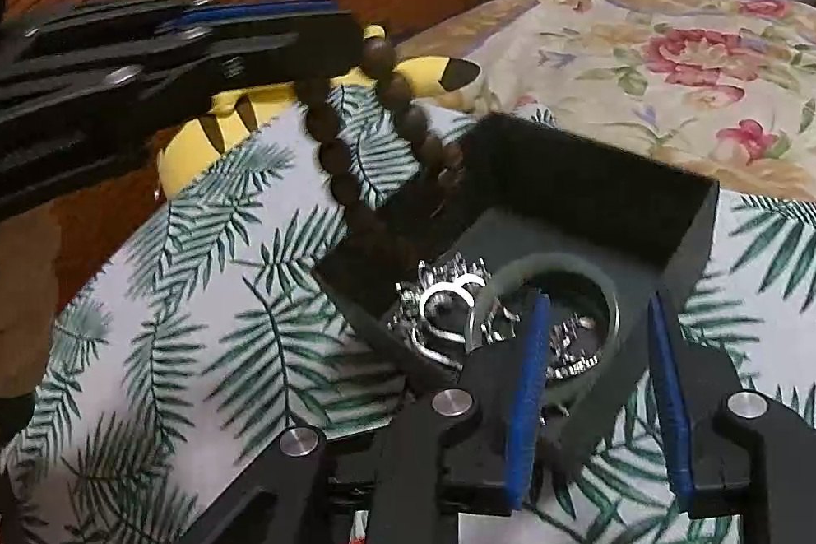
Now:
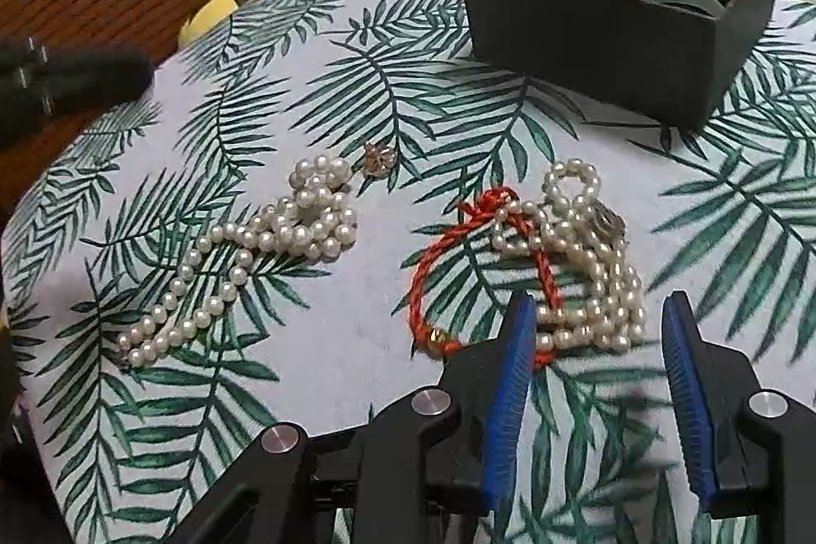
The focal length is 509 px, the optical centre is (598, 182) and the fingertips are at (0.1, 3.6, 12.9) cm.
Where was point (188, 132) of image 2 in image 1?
[130, 369]
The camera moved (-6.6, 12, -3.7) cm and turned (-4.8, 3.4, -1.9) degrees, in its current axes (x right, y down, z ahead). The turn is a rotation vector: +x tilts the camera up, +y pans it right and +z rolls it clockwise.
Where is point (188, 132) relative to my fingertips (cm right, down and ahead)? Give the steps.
Match in image 1: (130, 369)
Lens distortion: too large to triangulate
Depth by eye ≈ 22.4 cm
Right of the camera ≈ -24.0 cm
Down from the camera ≈ -2.9 cm
From the fingertips = (right, down, depth) − fingertips = (-24.0, -2.9, 22.4) − (0.1, 3.6, 12.9) = (-24.1, -6.5, 9.5) cm
Is that point where the fingertips would close? no
